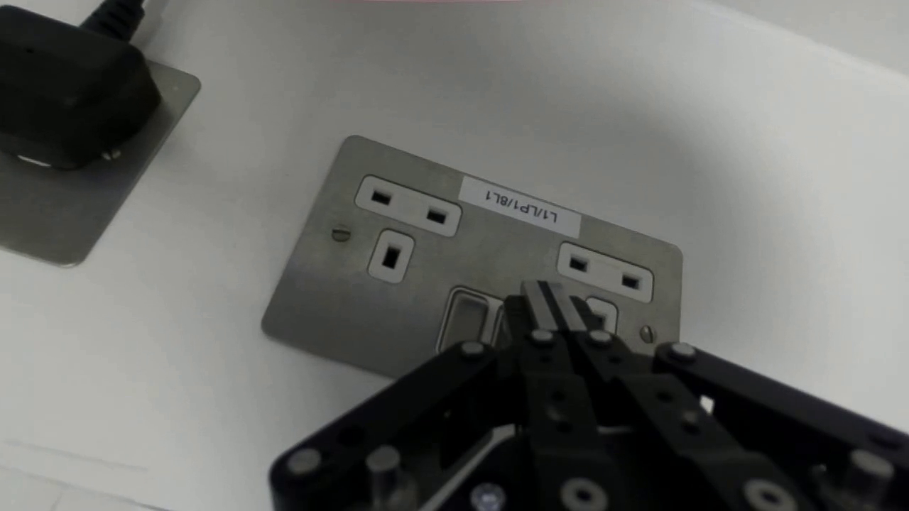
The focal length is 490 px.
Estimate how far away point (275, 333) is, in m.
0.158
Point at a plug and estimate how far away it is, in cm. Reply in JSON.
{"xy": [80, 96], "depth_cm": 15.3}
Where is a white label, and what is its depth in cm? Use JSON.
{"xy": [487, 196], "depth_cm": 19.6}
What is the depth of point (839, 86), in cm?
27.0
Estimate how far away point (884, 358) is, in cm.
20.1
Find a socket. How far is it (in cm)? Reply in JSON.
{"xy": [389, 199], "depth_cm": 18.6}
